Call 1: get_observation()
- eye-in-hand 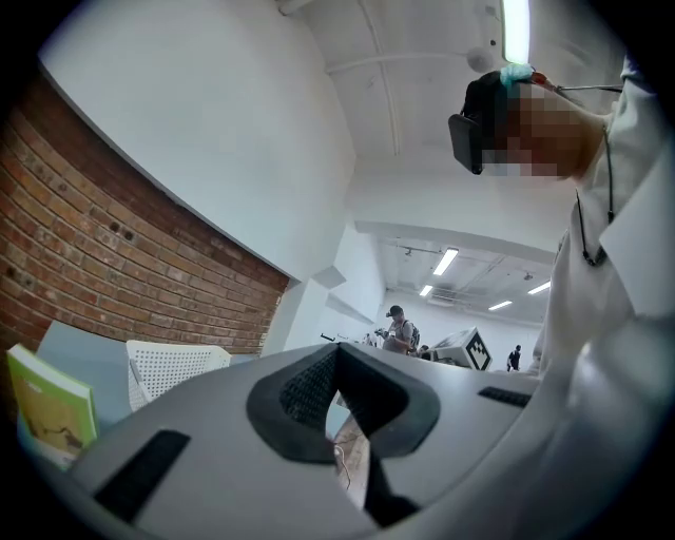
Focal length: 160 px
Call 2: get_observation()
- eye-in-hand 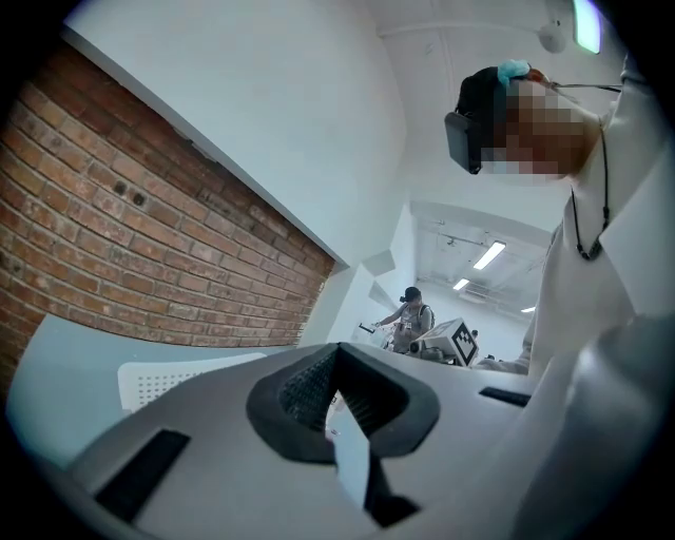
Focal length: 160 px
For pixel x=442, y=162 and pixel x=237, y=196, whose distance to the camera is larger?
Pixel x=442, y=162
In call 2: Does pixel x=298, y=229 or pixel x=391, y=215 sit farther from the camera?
Pixel x=391, y=215
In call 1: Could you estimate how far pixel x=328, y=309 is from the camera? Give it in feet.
7.5 ft
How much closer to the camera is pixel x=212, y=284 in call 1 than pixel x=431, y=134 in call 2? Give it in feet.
1.9 ft
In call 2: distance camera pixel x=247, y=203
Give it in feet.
1.8 ft
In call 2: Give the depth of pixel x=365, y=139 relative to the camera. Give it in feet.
2.8 ft
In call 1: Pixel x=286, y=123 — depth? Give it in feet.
2.6 ft
